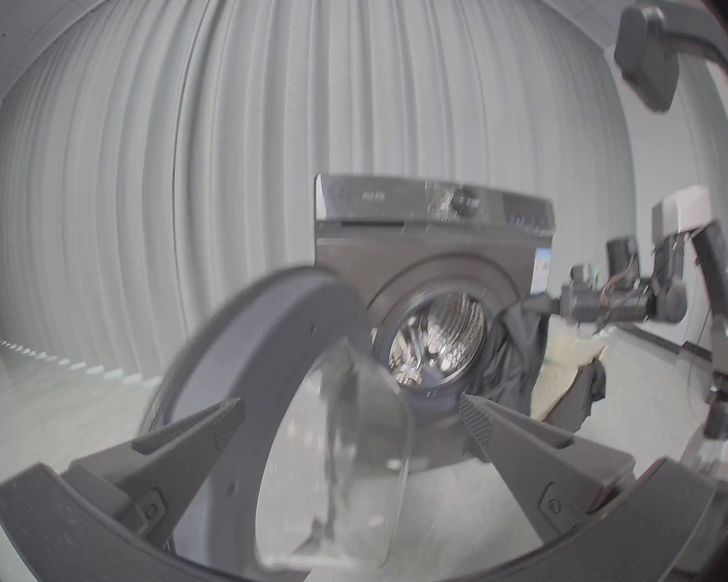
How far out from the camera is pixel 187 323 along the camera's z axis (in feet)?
2.733

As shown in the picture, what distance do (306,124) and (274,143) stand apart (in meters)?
0.156

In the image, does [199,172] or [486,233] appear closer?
[486,233]

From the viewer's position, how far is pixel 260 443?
0.410 feet

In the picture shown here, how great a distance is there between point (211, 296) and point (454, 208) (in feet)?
3.264

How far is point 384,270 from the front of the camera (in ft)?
1.472

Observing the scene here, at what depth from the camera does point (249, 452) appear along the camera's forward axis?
4.53 inches

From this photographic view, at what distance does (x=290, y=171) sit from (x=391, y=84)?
631 mm

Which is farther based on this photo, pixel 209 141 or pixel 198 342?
pixel 209 141

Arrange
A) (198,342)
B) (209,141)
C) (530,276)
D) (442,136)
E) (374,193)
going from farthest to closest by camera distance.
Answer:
(442,136)
(209,141)
(530,276)
(374,193)
(198,342)

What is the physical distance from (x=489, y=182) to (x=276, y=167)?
1.007 metres

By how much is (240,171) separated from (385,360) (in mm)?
906

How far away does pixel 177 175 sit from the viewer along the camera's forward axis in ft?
2.287

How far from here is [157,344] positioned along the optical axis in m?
0.837

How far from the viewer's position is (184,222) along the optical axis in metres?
0.753

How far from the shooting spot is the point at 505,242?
0.470 meters

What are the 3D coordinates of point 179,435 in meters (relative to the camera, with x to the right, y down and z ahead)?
(-0.059, 0.048, 0.052)

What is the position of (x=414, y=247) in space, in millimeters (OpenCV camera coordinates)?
(102, -87, 444)

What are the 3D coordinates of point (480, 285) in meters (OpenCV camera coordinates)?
(0.271, -0.012, 0.499)

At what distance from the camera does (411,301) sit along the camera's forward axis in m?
0.479

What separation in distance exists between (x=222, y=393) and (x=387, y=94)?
119.7cm

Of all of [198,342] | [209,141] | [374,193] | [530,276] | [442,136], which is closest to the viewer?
[198,342]

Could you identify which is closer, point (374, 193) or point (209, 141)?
point (374, 193)
